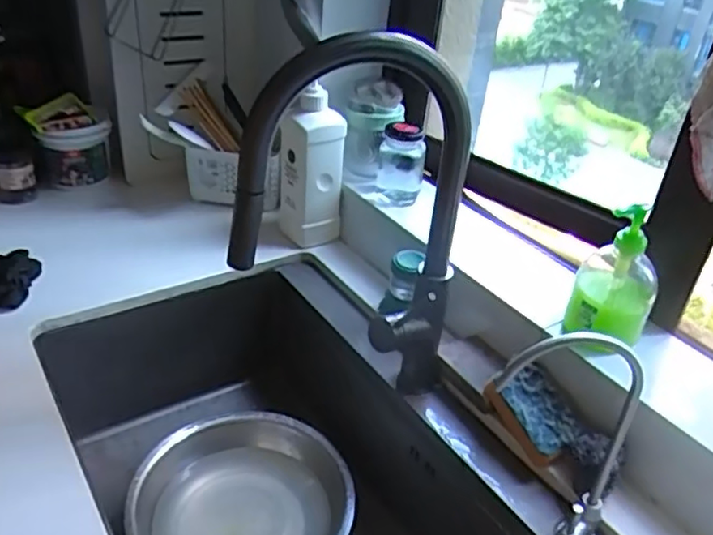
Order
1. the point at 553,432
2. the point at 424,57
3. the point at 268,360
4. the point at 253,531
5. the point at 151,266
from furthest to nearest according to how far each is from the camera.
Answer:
the point at 268,360 → the point at 151,266 → the point at 253,531 → the point at 553,432 → the point at 424,57

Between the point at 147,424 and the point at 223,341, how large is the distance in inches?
6.68

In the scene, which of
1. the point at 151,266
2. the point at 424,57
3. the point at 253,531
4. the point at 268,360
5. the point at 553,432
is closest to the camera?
the point at 424,57

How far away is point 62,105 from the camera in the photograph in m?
1.09

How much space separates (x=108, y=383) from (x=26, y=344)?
18.8cm

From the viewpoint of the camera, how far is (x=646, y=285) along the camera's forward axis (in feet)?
2.29

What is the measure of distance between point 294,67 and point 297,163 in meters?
0.43

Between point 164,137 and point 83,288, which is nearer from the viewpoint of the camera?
point 83,288

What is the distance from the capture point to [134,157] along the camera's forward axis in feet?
3.75

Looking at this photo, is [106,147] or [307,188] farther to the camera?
[106,147]

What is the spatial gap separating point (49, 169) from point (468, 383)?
0.81m

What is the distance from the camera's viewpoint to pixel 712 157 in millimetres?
615

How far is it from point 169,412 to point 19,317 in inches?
11.10

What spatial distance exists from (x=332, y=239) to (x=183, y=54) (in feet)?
1.42

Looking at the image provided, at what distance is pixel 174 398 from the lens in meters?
1.02

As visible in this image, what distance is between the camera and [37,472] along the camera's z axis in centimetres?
63.7

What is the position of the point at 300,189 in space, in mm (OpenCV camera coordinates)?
(-89, -123, 1007)

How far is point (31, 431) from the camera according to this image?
67.9 centimetres

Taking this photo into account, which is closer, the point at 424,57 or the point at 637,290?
the point at 424,57

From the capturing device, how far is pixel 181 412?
3.350 feet

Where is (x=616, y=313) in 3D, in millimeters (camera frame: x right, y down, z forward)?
(281, 49, 689)

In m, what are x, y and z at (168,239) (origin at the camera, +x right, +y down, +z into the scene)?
(-0.293, -0.044, 0.998)

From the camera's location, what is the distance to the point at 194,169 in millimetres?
1098
